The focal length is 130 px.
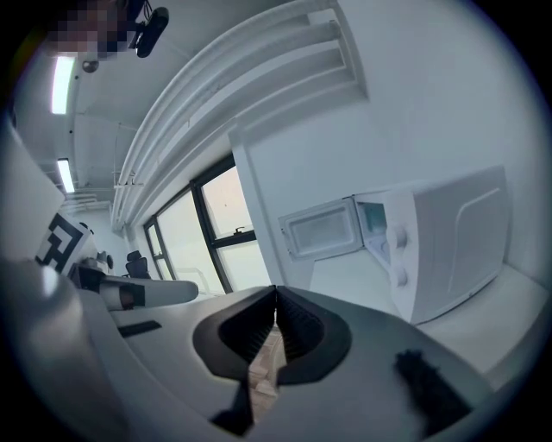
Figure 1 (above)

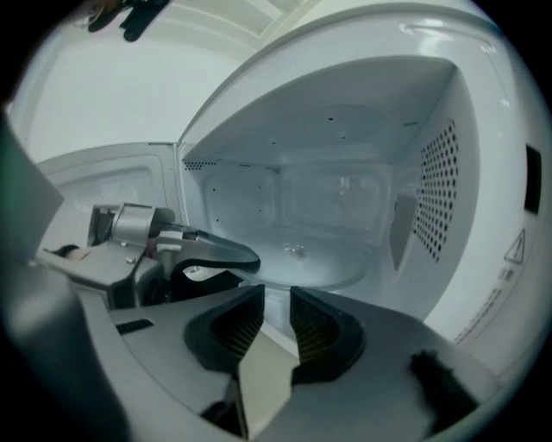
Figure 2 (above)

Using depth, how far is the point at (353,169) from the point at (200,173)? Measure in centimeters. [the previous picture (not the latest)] 156.2 centimetres.
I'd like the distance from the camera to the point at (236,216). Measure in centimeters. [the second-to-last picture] 133.7 centimetres.
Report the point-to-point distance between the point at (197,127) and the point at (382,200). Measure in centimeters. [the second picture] 32.7 centimetres.
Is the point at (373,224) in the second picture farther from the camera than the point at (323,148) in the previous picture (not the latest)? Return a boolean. False
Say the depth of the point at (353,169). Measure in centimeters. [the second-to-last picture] 67.4 centimetres.
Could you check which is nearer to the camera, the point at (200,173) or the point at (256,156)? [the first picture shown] The point at (256,156).
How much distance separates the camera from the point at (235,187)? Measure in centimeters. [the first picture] 128.0 centimetres.
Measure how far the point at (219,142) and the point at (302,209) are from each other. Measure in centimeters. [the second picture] 27.3 centimetres.
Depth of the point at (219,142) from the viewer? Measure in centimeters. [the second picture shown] 11.5 centimetres.
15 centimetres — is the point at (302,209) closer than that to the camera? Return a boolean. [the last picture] False
